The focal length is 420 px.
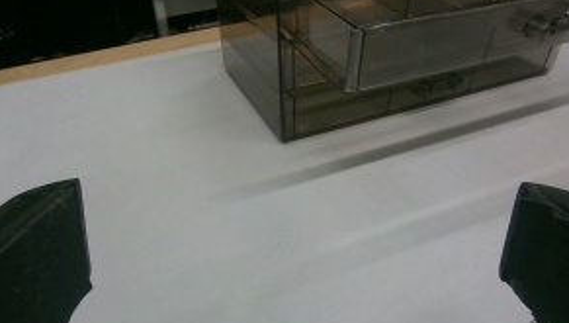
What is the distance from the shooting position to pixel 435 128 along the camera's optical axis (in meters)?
0.302

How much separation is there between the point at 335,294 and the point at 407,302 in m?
0.032

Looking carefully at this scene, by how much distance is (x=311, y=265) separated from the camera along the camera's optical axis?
20.7 cm

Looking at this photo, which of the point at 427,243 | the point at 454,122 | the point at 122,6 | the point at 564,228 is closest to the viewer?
the point at 564,228

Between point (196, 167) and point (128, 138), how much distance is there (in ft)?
0.221

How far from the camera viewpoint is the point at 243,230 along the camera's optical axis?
22.7cm

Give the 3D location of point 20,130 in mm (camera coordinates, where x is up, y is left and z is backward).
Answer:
(25, 205, -314)

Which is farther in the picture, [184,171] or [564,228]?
[184,171]

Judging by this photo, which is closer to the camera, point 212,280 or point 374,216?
point 212,280

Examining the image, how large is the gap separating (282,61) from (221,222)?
102mm

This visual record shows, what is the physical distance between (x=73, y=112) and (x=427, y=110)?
10.83 inches

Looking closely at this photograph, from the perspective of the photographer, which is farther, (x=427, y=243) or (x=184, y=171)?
(x=184, y=171)

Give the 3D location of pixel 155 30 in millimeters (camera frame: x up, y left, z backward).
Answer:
(546, 540, -1750)

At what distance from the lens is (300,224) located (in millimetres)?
230

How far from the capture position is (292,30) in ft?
0.806

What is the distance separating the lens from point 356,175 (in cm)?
26.2

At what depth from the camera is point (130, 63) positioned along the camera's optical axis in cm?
40.3

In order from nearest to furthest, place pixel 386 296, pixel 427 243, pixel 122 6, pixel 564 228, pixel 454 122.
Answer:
pixel 564 228 < pixel 386 296 < pixel 427 243 < pixel 454 122 < pixel 122 6

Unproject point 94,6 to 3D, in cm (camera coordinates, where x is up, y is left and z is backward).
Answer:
(60.4, 74.1, -162.0)

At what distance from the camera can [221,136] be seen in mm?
299

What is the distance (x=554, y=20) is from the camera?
225 mm

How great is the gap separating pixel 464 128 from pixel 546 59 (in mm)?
111

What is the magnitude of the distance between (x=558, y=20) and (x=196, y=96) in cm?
24.3
